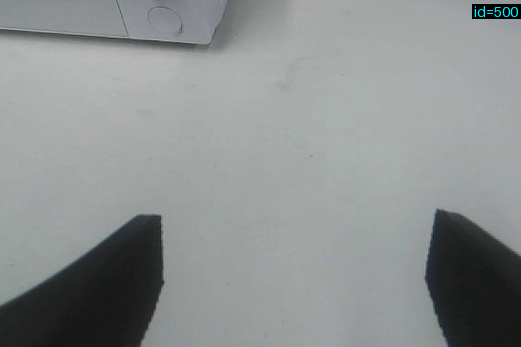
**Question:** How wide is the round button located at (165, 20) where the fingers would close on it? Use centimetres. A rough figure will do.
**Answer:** 4

